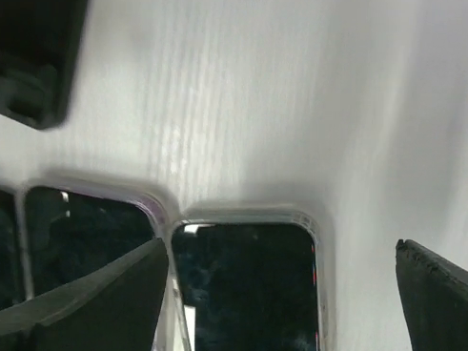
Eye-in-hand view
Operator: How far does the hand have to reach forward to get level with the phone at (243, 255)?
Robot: approximately 0.025 metres
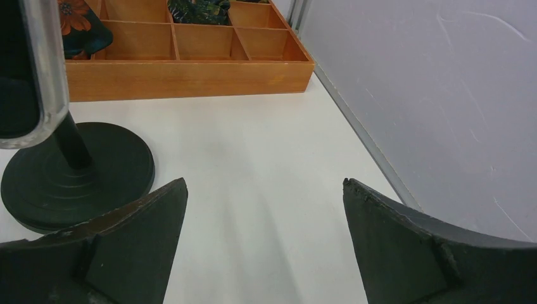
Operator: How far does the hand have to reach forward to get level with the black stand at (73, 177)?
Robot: approximately 0.042 metres
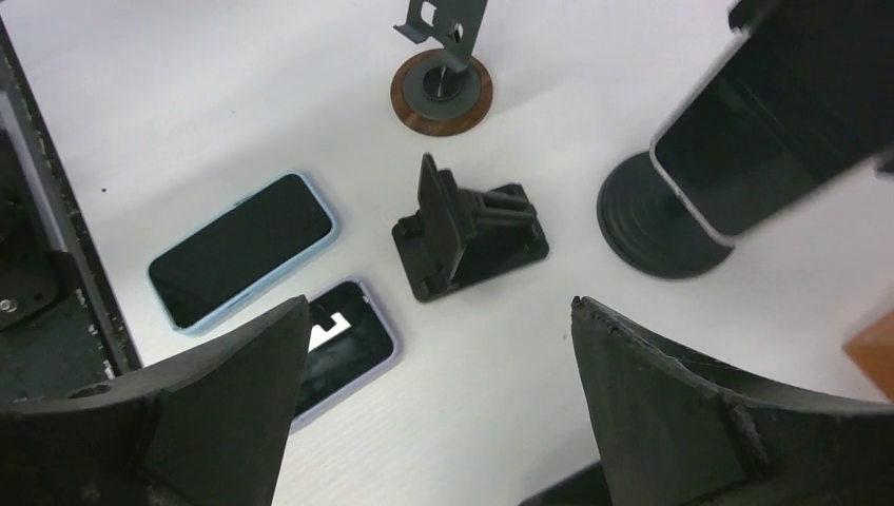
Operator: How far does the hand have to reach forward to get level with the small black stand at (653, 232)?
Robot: approximately 0.156 metres
